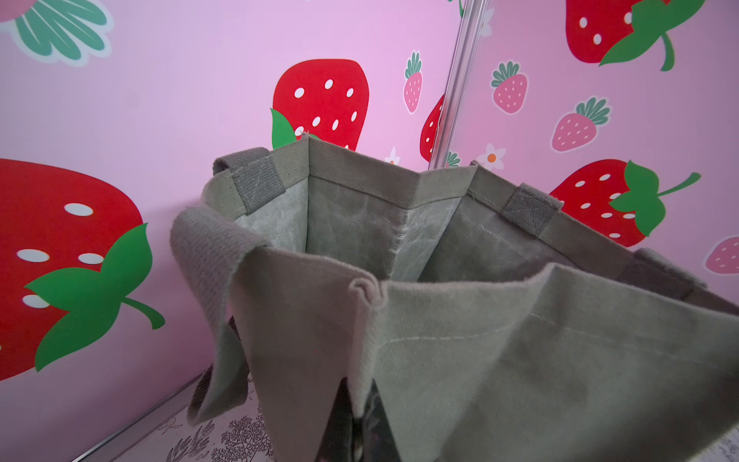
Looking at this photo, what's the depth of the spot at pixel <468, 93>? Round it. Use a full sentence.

The spot at pixel <468, 93> lies at roughly 60 centimetres from the camera.

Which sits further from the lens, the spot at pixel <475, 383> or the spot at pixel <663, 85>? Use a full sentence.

Of the two, the spot at pixel <663, 85> and the spot at pixel <475, 383>, the farther is the spot at pixel <663, 85>.

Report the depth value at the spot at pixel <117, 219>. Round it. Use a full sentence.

The distance from the camera to the spot at pixel <117, 219> is 22 centimetres.

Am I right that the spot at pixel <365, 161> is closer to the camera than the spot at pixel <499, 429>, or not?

No.

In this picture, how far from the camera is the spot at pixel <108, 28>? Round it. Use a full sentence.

Along the camera's viewing axis, the spot at pixel <108, 28> is 18 centimetres out.

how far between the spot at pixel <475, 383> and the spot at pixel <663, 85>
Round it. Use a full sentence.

The distance of the spot at pixel <475, 383> from the spot at pixel <663, 85> is about 62 centimetres.

